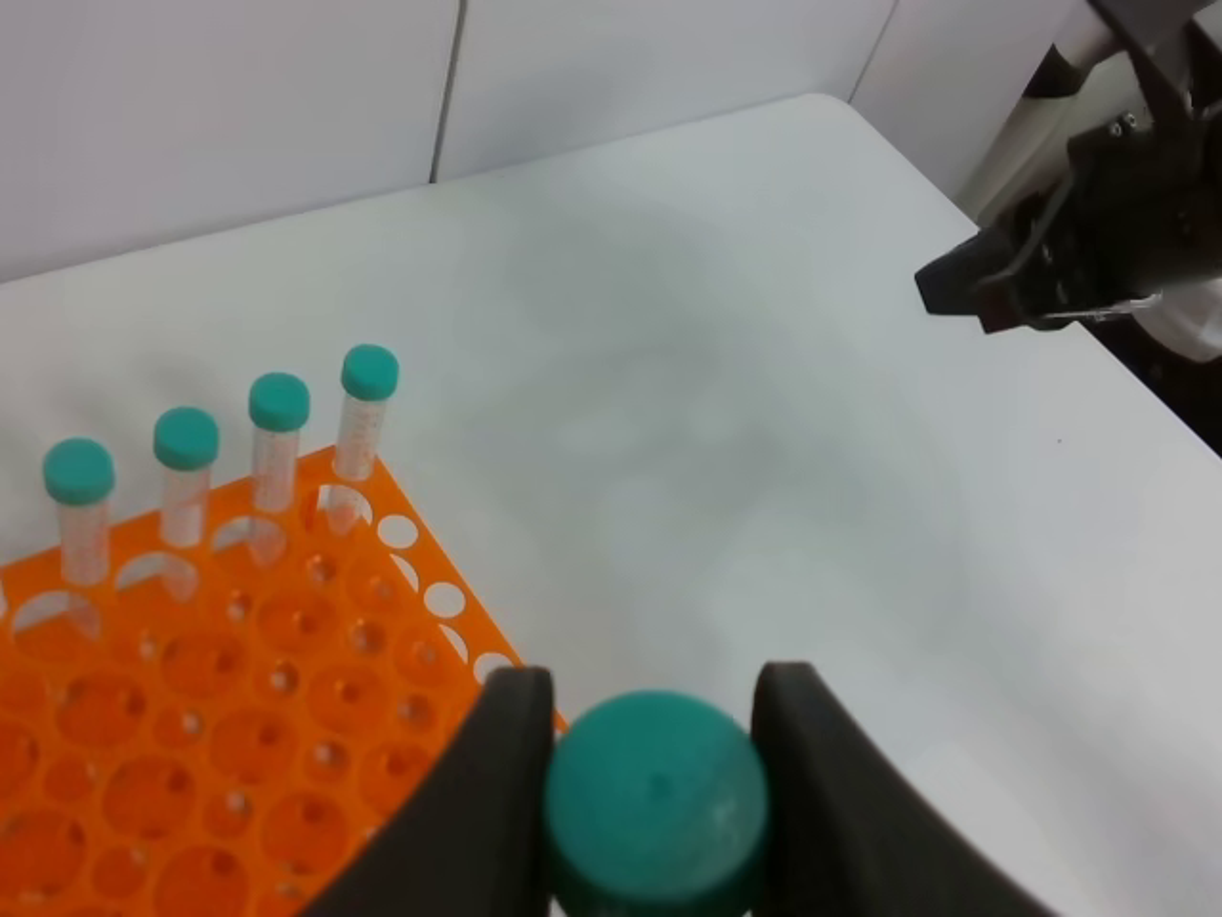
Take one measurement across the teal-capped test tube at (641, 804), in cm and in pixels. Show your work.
Real span ~ 2.1 cm
Edge pixels: (545, 804), (770, 804)
Apparent span = 770 - 545 = 225 px
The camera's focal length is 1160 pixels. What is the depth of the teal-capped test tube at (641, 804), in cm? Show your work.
Distance = focal length * real span / apparent span = 1160 * 2.1 / 225 = 10.8 cm
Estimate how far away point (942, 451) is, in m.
0.629
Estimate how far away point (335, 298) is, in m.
0.578
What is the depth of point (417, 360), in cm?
56.7
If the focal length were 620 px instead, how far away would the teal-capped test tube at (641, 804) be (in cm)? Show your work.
Distance = focal length * real span / apparent span = 620 * 2.1 / 225 = 5.8 cm
